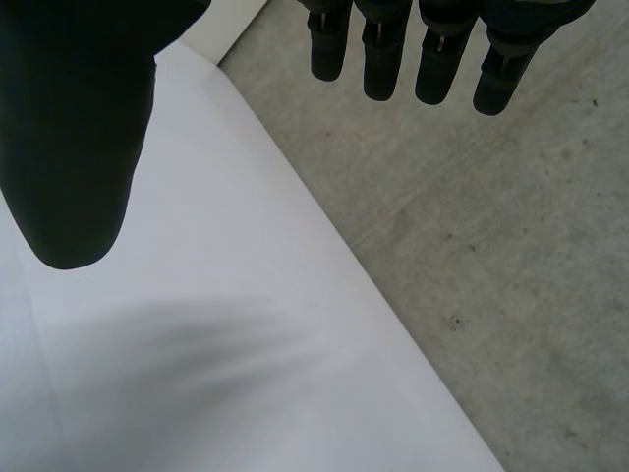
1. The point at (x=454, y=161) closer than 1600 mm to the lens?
Yes
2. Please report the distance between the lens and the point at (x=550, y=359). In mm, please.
Around 542 mm
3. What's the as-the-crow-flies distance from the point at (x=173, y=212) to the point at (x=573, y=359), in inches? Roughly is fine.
Around 22 in
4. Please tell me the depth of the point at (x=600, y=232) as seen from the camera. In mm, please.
Around 528 mm
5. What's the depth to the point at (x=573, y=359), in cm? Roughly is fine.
Around 53 cm
